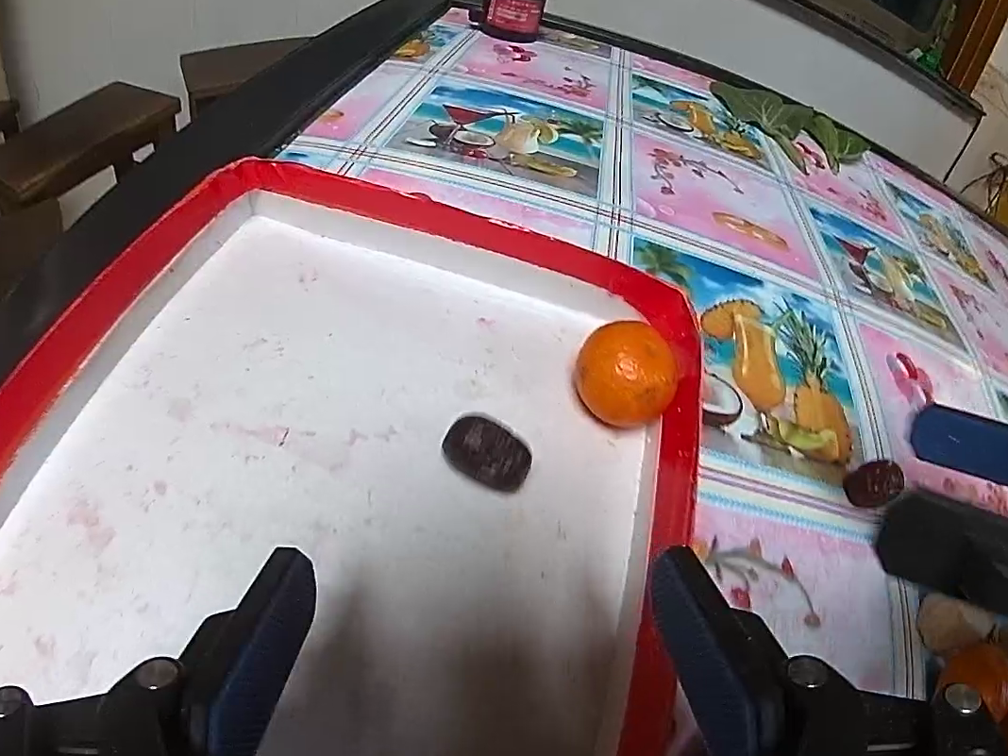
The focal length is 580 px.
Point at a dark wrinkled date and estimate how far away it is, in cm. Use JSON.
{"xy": [488, 452], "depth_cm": 17.0}
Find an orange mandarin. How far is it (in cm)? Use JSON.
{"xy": [625, 372], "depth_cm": 18.5}
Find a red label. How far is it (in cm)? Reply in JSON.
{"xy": [514, 4], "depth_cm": 44.2}
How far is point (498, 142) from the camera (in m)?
0.329
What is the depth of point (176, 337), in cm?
19.4
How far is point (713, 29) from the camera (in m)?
1.004
